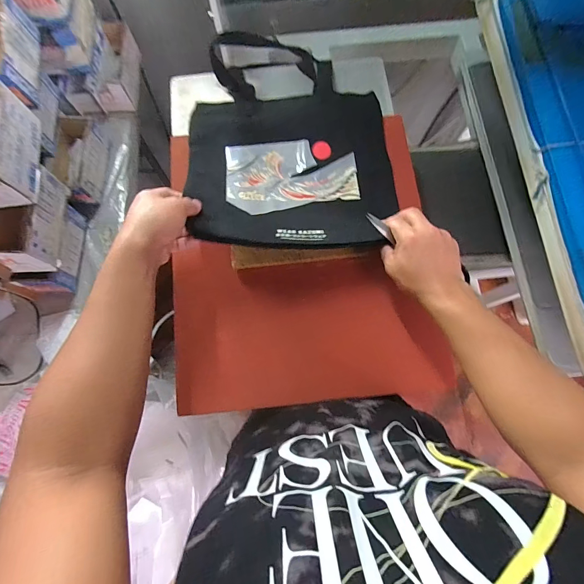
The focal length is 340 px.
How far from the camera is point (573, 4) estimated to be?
46.1cm

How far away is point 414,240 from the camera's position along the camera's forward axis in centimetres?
41.8

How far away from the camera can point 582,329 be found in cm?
40.5

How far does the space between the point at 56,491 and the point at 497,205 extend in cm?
68.2

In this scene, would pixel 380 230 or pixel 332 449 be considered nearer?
pixel 332 449

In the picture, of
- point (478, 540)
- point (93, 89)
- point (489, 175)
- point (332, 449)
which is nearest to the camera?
point (478, 540)

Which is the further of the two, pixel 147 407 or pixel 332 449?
pixel 147 407

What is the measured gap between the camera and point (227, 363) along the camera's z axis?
1.662 ft

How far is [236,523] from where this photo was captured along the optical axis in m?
0.22

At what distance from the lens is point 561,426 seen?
308 millimetres

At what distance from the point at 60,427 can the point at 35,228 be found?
1.302 ft

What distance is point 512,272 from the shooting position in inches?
22.14

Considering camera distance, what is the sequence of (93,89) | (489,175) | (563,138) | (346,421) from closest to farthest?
(346,421)
(563,138)
(489,175)
(93,89)

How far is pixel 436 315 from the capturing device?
16.10 inches

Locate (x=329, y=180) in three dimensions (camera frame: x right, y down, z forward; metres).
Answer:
(0.060, -0.177, 0.538)

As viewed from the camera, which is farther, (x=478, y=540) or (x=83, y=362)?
(x=83, y=362)

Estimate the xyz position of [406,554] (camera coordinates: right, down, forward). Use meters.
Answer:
(0.065, 0.150, 0.192)

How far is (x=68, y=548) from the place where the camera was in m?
0.21

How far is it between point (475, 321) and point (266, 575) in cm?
32.2

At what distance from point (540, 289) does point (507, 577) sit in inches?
18.05

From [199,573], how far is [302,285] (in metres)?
0.39

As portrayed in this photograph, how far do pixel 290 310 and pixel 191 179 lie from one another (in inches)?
9.73

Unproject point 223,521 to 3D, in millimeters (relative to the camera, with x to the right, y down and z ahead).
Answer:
(-46, 153, 225)
